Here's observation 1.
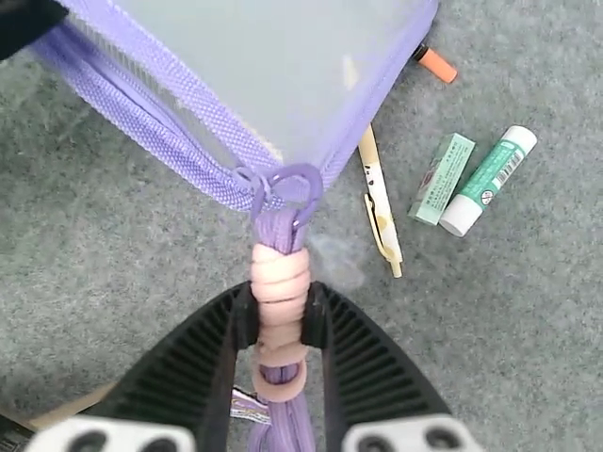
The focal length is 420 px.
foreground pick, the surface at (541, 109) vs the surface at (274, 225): the surface at (274, 225)
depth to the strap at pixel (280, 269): 11.9 centimetres
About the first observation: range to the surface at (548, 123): 31.0 centimetres
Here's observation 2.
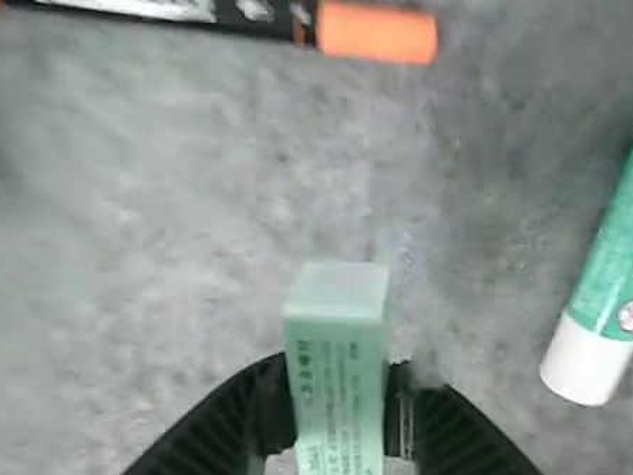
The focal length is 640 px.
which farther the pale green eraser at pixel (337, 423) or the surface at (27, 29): the surface at (27, 29)
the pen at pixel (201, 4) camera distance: 14.9 centimetres
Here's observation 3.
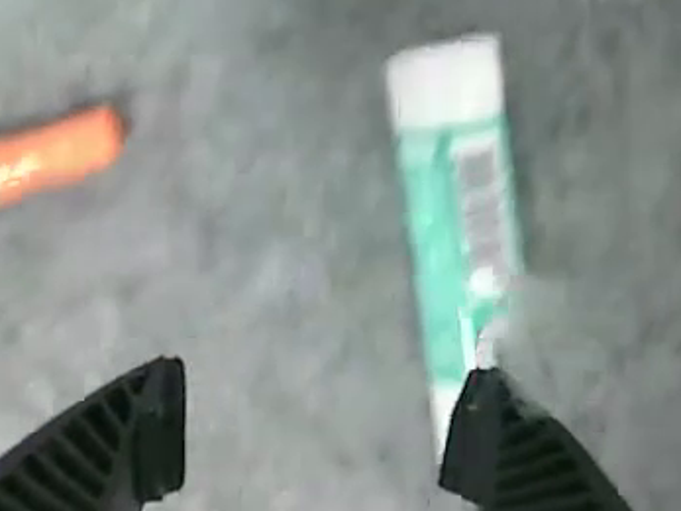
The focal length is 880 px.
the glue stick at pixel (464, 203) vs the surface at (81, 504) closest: the surface at (81, 504)
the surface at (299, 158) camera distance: 18.4 centimetres
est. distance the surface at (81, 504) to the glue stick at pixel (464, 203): 9.4 centimetres
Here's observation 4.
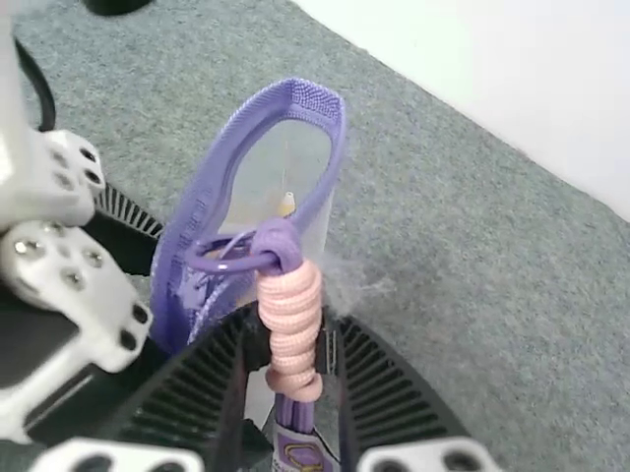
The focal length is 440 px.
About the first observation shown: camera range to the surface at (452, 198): 29.6 centimetres
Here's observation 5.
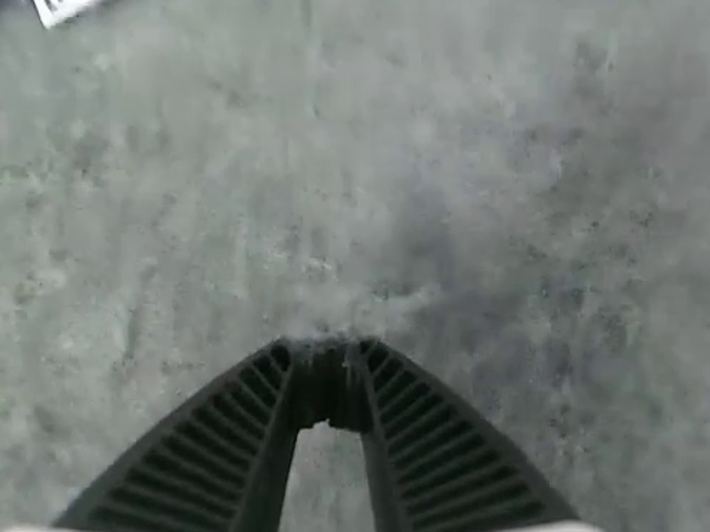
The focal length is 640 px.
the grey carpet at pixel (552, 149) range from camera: 19.3 centimetres
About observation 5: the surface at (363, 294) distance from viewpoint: 17.8 centimetres
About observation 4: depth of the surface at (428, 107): 50.7 centimetres
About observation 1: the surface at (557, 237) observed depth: 31.5 centimetres
